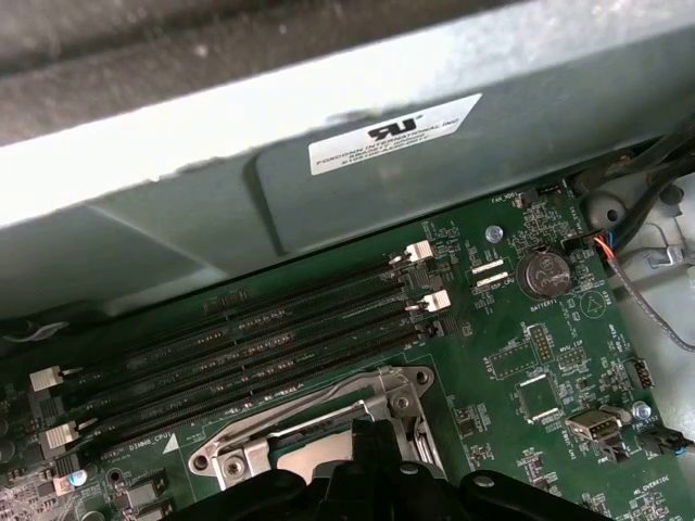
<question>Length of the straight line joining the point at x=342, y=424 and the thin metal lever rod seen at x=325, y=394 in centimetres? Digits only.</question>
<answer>1.4</answer>
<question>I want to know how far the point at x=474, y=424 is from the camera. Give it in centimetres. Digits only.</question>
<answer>17.9</answer>
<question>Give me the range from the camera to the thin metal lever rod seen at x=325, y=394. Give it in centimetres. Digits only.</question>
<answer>17.2</answer>
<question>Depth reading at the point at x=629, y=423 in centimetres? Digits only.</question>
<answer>18.6</answer>
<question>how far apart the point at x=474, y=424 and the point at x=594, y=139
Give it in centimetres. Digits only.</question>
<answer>12.0</answer>
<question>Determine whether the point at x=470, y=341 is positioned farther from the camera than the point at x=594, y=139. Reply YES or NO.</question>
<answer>YES</answer>
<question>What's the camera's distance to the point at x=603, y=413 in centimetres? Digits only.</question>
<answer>17.8</answer>
